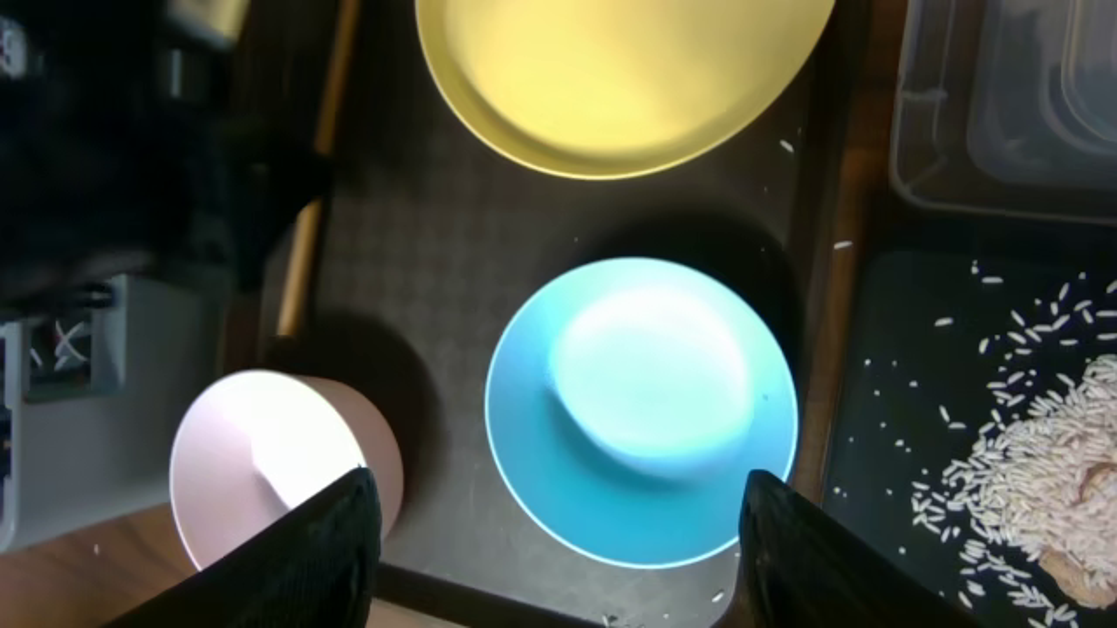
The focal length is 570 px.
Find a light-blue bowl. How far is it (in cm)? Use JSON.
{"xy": [641, 520], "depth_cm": 24.4}
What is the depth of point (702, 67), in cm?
24.7
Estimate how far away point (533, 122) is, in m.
0.269
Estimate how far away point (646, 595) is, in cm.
26.5
